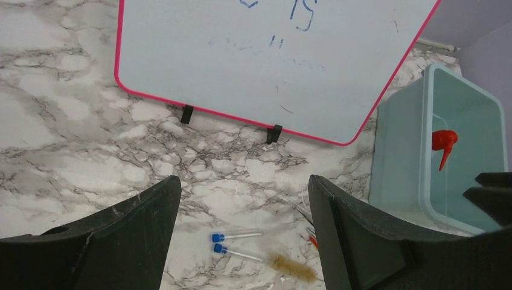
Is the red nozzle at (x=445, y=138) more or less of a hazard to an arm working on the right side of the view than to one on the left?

more

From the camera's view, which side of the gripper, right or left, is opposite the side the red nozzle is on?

left

